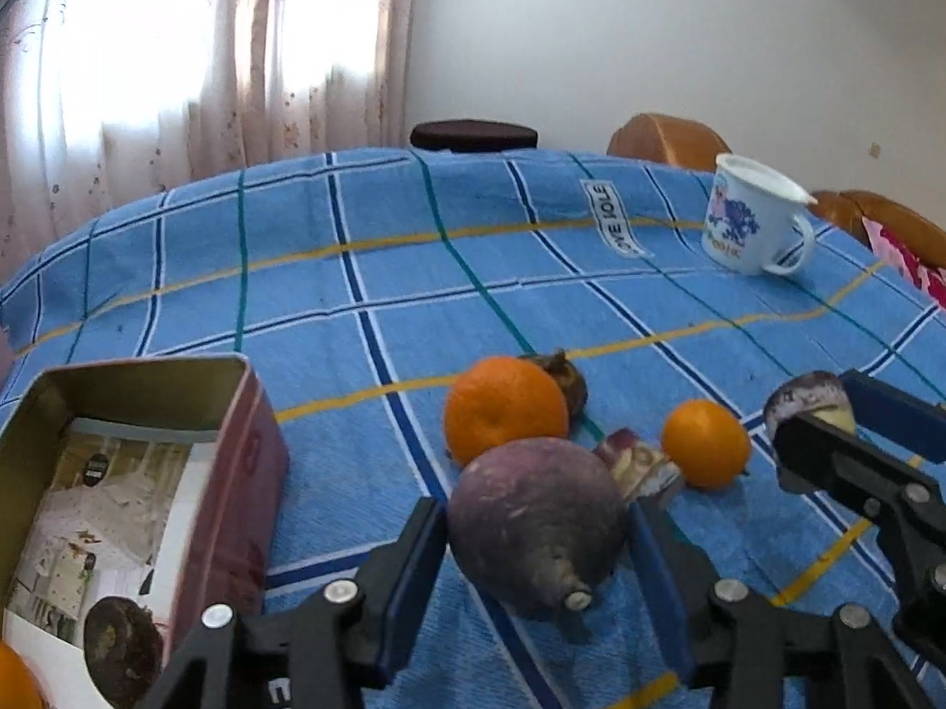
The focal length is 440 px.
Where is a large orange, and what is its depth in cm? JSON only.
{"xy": [503, 399], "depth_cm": 14.8}
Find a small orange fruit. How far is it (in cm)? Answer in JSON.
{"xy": [705, 441], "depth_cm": 16.2}
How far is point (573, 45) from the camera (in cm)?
175.6
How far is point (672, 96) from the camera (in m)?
1.888
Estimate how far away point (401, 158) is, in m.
0.311
